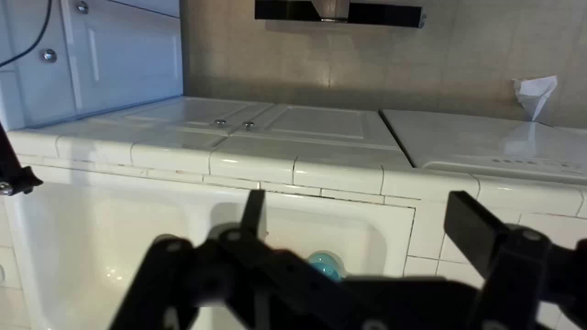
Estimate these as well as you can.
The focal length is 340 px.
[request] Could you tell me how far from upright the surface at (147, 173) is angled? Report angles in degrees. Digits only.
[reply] 90
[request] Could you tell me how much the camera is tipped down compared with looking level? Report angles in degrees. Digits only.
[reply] 70
